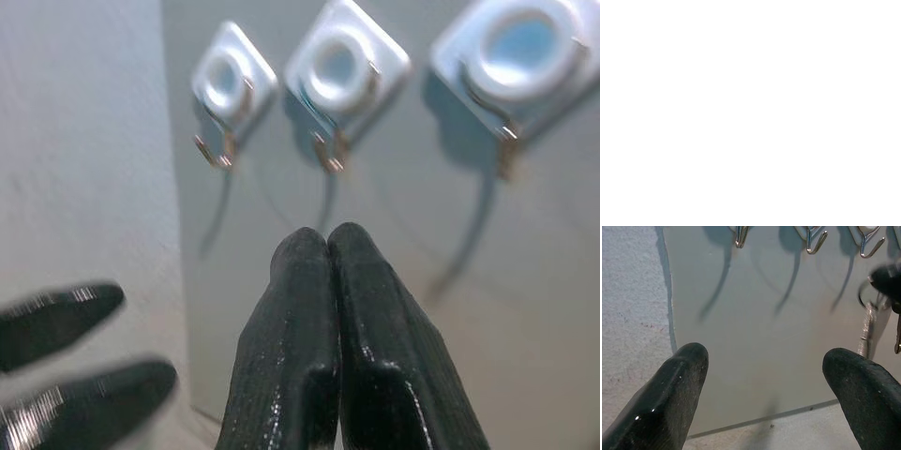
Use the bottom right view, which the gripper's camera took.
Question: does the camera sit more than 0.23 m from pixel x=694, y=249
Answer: no

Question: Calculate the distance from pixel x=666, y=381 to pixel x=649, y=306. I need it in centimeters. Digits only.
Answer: 9.4

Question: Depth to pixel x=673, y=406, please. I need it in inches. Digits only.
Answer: 2.4

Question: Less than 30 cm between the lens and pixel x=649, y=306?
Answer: yes

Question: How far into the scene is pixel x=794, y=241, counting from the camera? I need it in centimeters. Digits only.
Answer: 15.9

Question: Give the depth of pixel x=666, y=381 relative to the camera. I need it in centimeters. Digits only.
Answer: 6.4

